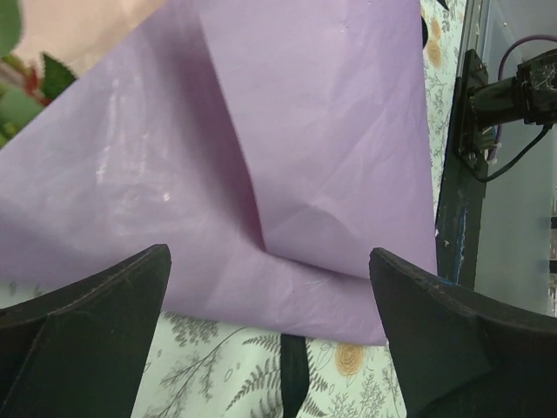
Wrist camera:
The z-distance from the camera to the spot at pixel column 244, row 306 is 20.3cm.
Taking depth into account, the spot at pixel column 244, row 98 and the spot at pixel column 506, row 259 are 59.0cm apart.
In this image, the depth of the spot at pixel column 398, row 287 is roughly 11.6cm.
